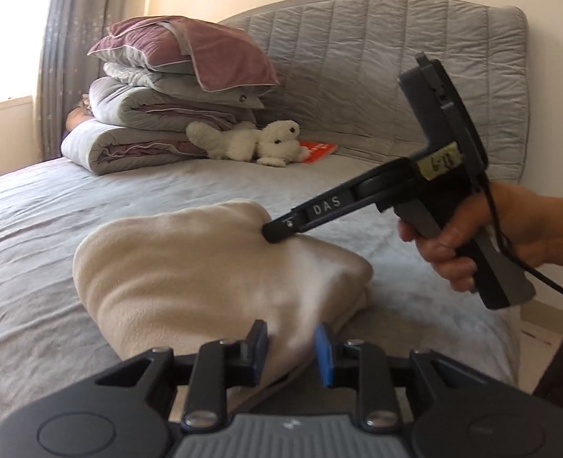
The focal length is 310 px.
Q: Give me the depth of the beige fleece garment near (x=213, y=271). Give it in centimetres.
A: 19.7
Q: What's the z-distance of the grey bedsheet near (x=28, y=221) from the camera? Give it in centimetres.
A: 40.4
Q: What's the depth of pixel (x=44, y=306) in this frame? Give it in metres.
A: 0.208
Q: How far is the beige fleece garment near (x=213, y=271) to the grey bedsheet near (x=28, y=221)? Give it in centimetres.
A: 45.3
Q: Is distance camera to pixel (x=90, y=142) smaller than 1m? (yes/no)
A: Yes.
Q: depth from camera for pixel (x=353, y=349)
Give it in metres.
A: 0.095
